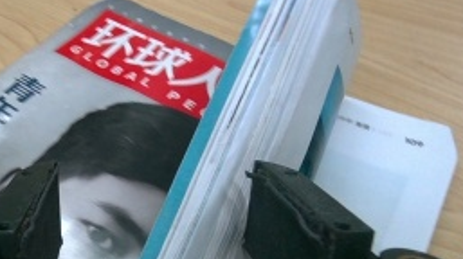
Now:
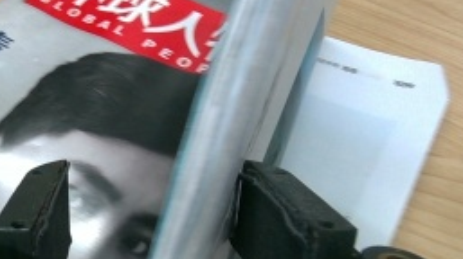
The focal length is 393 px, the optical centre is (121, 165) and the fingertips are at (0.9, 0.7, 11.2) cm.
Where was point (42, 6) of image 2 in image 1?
[73, 56]
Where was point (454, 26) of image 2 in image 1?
[457, 88]
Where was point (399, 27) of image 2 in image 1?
[406, 89]
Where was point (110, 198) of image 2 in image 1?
[138, 241]
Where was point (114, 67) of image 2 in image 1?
[141, 116]
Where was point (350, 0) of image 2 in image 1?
[361, 63]
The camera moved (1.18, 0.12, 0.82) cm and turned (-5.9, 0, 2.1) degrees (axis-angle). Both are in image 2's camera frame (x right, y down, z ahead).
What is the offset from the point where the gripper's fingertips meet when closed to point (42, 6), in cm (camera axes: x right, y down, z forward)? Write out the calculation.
Match in image 1: (73, 56)
Lens distortion: small
Without the rotation = (73, 56) rotated by (5.9, 0, -2.1) degrees = (66, 13)
Parallax in x = 66 − 42 = 24 px
Pixels from centre = 66 − 121 = -55 px
Depth = (focal length × move right − pixels from centre × move ahead) / parallax = (393 × 1.18 − (-55) × 0.82) / 24 = (463.74 − (-45.1)) / 24 = 508.84 / 24 = 21.2 cm
Right of the camera = (x − centre x) × depth / focal length = (42 − 121) × 21.2 / 393 = -4.3 cm
Down from the camera = (y − centre y) × depth / focal length = (6 − 165) × 21.2 / 393 = -8.6 cm
Offset = (right, down, depth) − fingertips = (-4.3, -8.6, 21.2) − (0.9, 0.7, 11.2) = (-5.2, -9.3, 10.0) cm
Between the fingers? no
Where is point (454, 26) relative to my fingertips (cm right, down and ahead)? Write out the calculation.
Match in image 1: (457, 88)
Lens distortion: small
Without the rotation = (457, 88) rotated by (5.9, 0, -2.1) degrees = (462, 32)
Parallax in x = 462 − 454 = 8 px, too small to triangulate
Depth by eye ≈ 19.0 cm
Right of the camera ≈ 16.3 cm
Down from the camera ≈ -6.8 cm
Offset = (right, down, depth) − fingertips = (16.3, -6.8, 19.0) − (0.9, 0.7, 11.2) = (15.4, -7.5, 7.8) cm
Between the fingers? no
